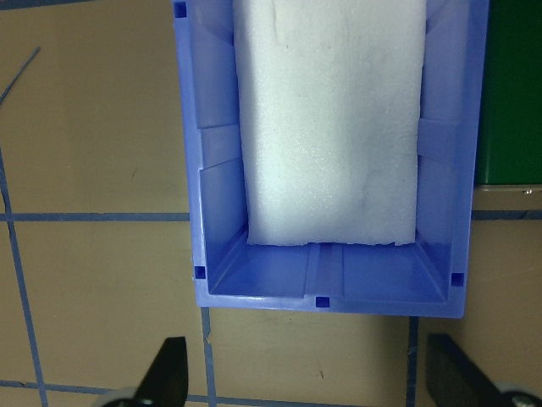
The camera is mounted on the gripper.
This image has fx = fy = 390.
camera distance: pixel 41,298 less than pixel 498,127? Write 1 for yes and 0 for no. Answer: 0
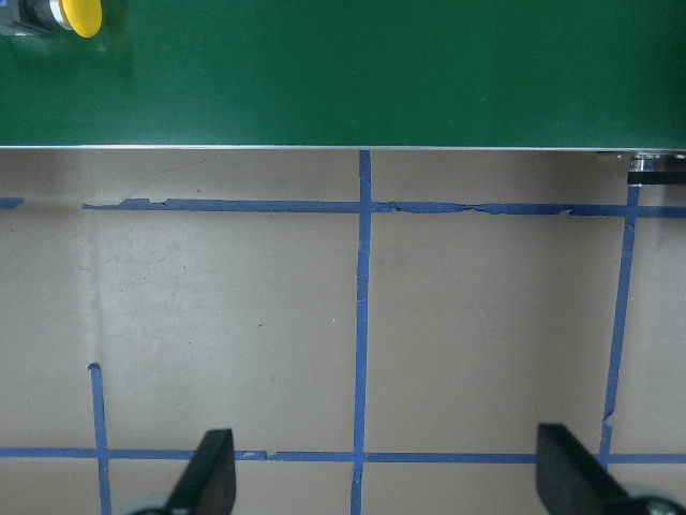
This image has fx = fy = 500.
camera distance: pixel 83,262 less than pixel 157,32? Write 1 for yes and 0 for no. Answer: 0
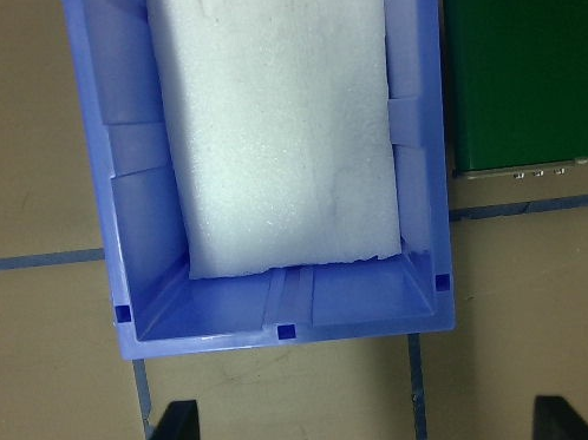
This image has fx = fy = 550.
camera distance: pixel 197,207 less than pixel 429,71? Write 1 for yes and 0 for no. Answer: 0
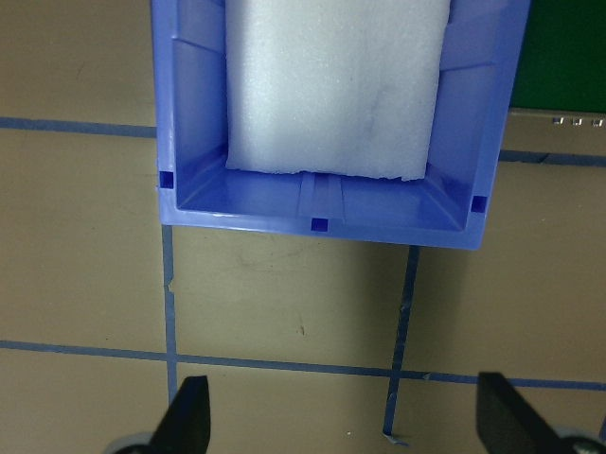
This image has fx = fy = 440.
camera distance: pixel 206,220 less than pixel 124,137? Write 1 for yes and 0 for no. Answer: 1
